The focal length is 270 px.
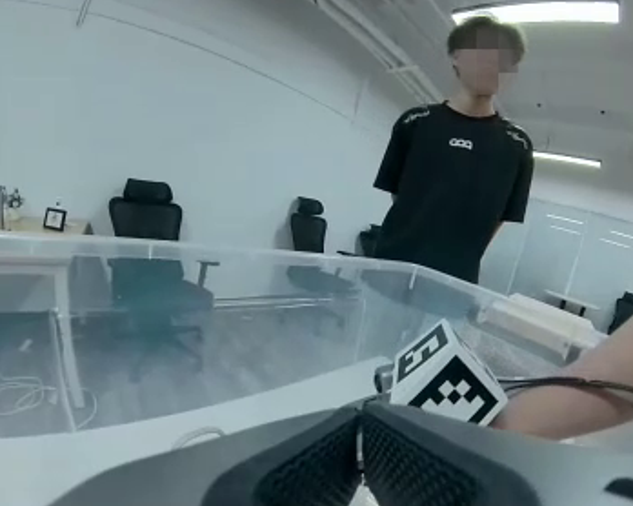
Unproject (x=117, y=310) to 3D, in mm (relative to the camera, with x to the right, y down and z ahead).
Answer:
(-180, 48, 223)

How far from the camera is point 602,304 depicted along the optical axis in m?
3.033

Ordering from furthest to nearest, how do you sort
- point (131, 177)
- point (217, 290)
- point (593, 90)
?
point (593, 90) > point (131, 177) > point (217, 290)

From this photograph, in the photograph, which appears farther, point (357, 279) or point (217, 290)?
point (357, 279)

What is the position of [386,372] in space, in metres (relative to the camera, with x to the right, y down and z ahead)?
(0.059, 0.104, 0.221)

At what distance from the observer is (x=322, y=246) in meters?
2.791

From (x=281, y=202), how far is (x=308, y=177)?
0.388 metres

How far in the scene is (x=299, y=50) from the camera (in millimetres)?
2275

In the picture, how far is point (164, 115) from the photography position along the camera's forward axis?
72.00 inches

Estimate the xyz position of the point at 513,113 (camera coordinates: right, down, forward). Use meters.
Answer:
(3.301, -2.497, 3.743)

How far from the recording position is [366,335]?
0.410m

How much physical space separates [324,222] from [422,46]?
2386 mm

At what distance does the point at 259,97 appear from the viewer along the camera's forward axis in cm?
220.7

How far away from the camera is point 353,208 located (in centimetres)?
320.7

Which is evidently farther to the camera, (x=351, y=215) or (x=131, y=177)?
(x=351, y=215)

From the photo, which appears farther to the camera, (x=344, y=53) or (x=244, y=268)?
(x=344, y=53)

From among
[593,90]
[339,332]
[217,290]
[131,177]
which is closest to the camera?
[217,290]

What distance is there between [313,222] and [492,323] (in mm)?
2424

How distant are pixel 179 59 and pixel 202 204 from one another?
3.678ft

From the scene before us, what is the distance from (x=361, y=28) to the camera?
2.010m

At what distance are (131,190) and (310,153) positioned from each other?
159.4 cm

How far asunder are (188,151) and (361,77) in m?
2.004

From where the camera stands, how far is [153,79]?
1700mm
